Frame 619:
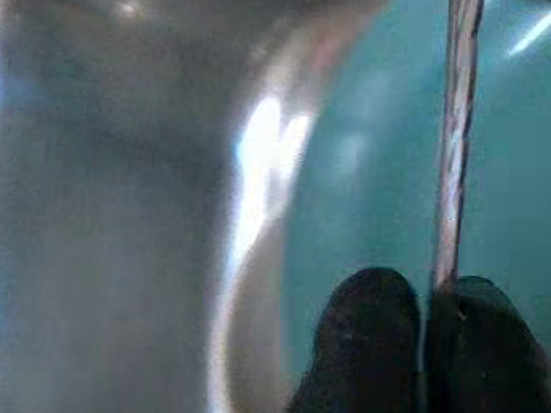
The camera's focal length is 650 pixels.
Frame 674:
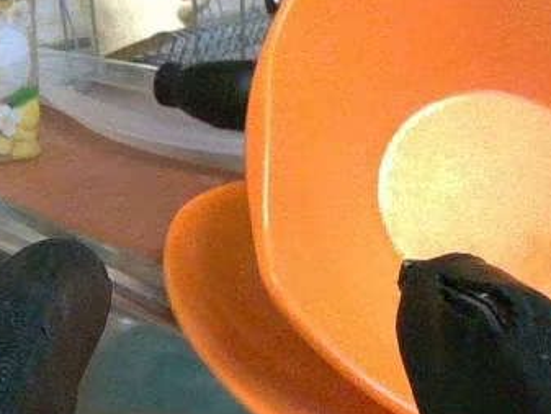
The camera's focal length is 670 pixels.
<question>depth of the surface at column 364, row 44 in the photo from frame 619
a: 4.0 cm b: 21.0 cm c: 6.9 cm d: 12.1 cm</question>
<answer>b</answer>
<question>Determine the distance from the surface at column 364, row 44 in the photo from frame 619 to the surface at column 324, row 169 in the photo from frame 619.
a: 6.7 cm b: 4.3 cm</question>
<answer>b</answer>
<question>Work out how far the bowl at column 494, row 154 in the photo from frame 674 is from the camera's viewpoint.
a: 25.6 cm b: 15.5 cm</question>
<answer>a</answer>
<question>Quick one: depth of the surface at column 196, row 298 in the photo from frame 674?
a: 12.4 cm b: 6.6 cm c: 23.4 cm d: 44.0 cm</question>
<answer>c</answer>
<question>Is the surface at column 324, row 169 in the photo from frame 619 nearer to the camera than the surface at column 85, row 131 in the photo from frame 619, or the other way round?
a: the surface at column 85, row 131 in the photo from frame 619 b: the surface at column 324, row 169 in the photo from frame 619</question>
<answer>b</answer>
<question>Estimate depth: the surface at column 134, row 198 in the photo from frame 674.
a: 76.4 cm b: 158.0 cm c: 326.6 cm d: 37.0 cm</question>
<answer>d</answer>
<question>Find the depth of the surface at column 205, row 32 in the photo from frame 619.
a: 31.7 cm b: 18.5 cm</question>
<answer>a</answer>
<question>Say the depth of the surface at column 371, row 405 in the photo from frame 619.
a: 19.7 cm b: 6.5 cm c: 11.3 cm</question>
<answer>b</answer>
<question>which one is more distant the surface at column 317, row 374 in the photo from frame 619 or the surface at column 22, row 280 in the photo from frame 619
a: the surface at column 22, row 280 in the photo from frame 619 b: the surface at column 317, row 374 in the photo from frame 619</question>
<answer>a</answer>
